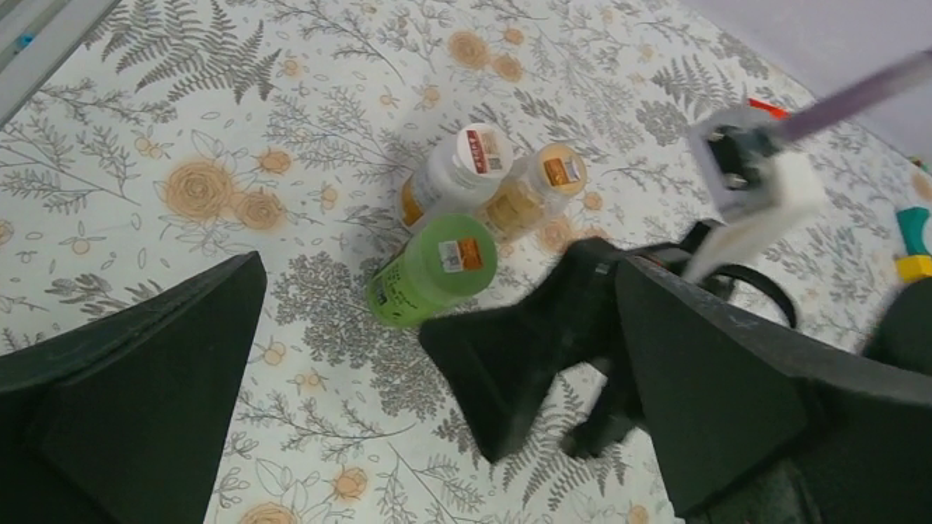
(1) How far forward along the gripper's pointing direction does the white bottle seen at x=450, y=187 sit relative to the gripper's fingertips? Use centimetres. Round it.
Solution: 17
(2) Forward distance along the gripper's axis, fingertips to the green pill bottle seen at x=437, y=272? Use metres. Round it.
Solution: 0.10
